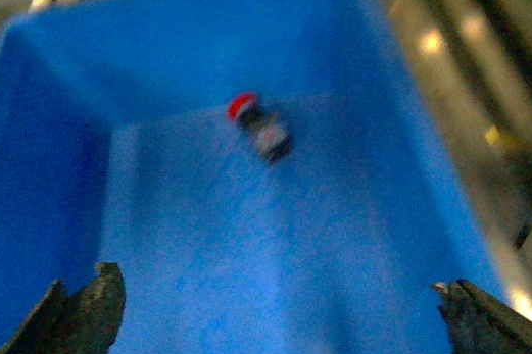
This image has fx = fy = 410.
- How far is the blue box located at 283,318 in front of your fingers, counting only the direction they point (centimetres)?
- 17.5 centimeters
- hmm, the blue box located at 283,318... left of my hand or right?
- Right
